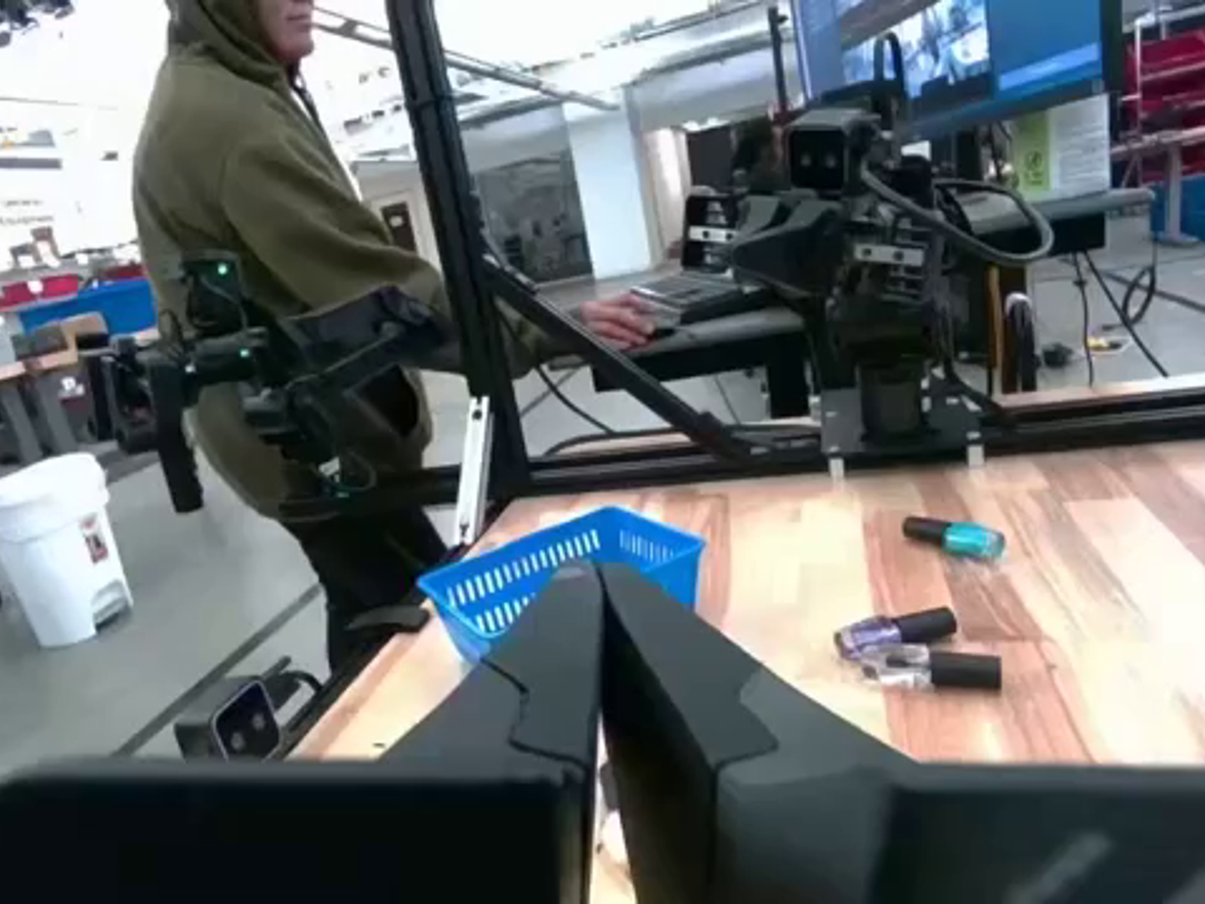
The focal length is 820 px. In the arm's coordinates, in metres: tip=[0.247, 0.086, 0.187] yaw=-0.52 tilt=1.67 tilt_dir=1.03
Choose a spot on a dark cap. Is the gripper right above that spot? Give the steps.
Dark cap: at (962, 669)
Where the gripper would land: below the picture
Offset right in the picture ≈ 0.169 m
Offset up in the picture ≈ 0.257 m
Picture right, in the arm's axes = (cos(yaw), sin(yaw)) = (cos(-0.52), sin(-0.52)) = (0.868, -0.497)
Picture up, in the arm's axes = (-sin(yaw), cos(yaw)) = (0.497, 0.868)
Move = offset right × picture right + offset up × picture up = 0.169 × (0.868, -0.497) + 0.257 × (0.497, 0.868) = (0.274, 0.139) m
Goal = tip + move = (0.247, 0.086) + (0.274, 0.139) = (0.521, 0.225) m
Distance to move = √(0.274² + 0.139²) = 0.307 m
Lined up (within 0.02 m)? 0.307 ≥ 0.02, so no
